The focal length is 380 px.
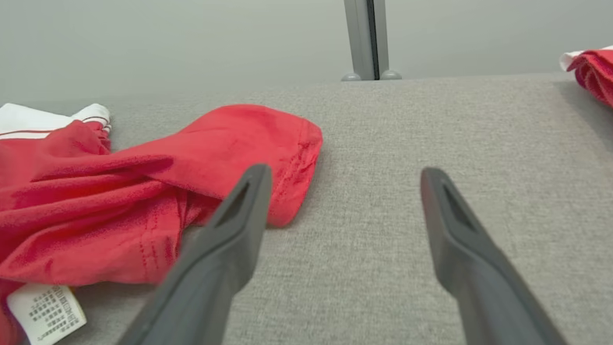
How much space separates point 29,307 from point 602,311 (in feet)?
0.800

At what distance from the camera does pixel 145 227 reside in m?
0.195

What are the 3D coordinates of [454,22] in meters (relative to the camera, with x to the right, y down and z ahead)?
(0.225, -0.230, 0.551)

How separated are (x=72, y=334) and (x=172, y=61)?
0.629 m

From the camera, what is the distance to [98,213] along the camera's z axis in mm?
195

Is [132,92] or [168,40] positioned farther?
[132,92]

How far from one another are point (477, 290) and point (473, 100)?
0.847 ft

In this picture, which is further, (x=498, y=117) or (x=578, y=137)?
(x=498, y=117)

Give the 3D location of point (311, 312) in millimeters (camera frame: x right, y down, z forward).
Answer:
(2, 61, 170)

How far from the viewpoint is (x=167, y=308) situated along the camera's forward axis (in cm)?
6.7

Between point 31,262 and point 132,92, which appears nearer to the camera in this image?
point 31,262

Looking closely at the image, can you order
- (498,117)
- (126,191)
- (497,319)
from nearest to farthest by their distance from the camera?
(497,319) → (126,191) → (498,117)

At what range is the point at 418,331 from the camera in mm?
153

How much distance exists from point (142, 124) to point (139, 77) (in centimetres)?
47.7

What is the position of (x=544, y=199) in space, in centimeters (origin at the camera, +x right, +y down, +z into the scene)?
(12.7, 1.5, 19.0)

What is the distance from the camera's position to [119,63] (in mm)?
767

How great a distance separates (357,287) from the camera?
0.174m

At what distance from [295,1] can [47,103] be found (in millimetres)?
366

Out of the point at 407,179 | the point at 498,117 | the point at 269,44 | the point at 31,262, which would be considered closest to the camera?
the point at 31,262

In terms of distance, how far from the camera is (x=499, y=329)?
6.3 centimetres

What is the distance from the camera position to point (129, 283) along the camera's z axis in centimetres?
20.0

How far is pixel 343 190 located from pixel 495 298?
0.522 feet

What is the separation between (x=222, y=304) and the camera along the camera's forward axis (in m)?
0.075
